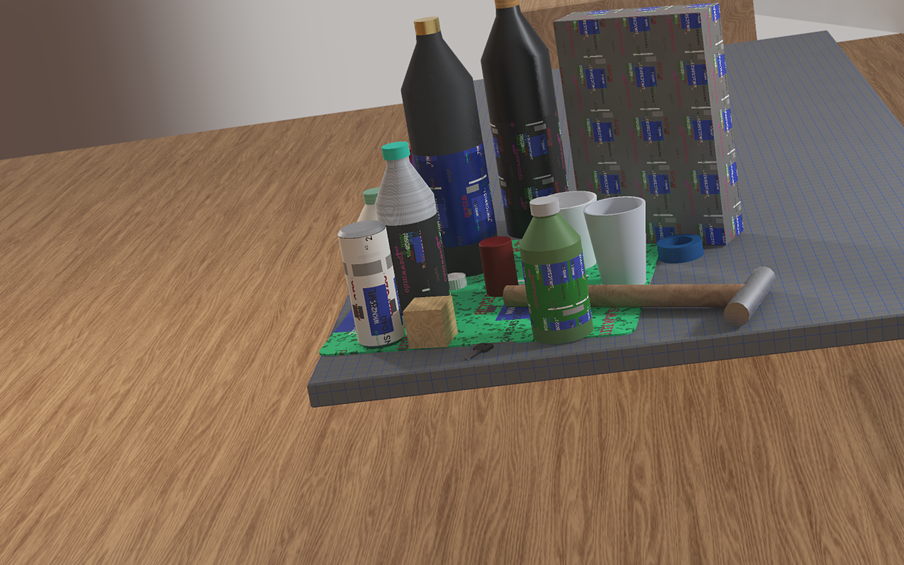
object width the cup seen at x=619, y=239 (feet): 0.2
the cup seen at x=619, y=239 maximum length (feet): 0.3
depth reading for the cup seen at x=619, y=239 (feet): 5.8
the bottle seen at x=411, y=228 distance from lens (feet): 5.8
